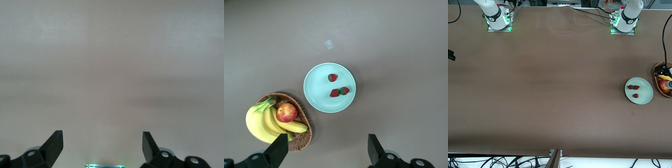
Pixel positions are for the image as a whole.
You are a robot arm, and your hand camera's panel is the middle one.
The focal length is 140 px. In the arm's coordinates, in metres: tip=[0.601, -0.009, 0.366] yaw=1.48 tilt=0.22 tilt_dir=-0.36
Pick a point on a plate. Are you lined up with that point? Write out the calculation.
Plate: pixel (316, 90)
Where the gripper would land: (339, 73)
Offset right in the image ≈ -0.093 m
Offset up in the image ≈ -0.069 m
Image right, in the arm's axes = (cos(yaw), sin(yaw)) = (cos(1.48), sin(1.48)) = (0.091, 0.996)
Image up, in the arm's axes = (-sin(yaw), cos(yaw)) = (-0.996, 0.091)
Move = offset right · image right + offset up · image up = -0.093 · (0.091, 0.996) + (-0.069) · (-0.996, 0.091) = (0.060, -0.099) m
Goal = tip + move = (0.601, -0.009) + (0.060, -0.099) = (0.661, -0.108) m
Distance to move = √(0.060² + (-0.099)²) = 0.116 m
Lined up (within 0.02 m)? 0.116 ≥ 0.02, so no
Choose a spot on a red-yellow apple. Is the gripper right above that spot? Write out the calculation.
Red-yellow apple: pixel (286, 113)
Where the gripper would land: (339, 73)
Offset right in the image ≈ -0.198 m
Offset up in the image ≈ -0.133 m
Image right, in the arm's axes = (cos(yaw), sin(yaw)) = (cos(1.48), sin(1.48)) = (0.091, 0.996)
Image up, in the arm's axes = (-sin(yaw), cos(yaw)) = (-0.996, 0.091)
Move = offset right · image right + offset up · image up = -0.198 · (0.091, 0.996) + (-0.133) · (-0.996, 0.091) = (0.114, -0.209) m
Goal = tip + move = (0.601, -0.009) + (0.114, -0.209) = (0.715, -0.218) m
Distance to move = √(0.114² + (-0.209)²) = 0.238 m
Lined up (within 0.02 m)? 0.238 ≥ 0.02, so no
